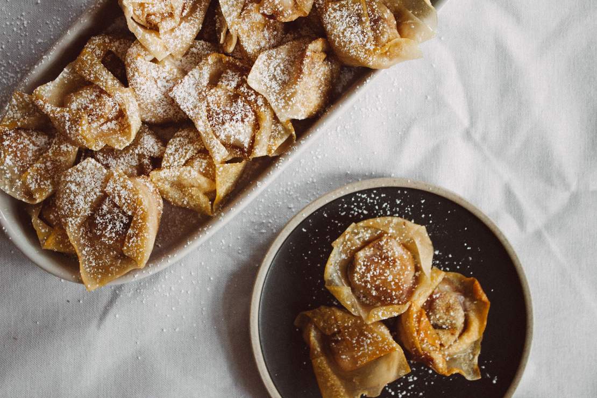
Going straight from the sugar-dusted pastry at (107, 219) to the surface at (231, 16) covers 0.135m.
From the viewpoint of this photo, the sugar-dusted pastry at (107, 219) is 0.453m away.
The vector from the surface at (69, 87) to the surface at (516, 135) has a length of 0.299m.
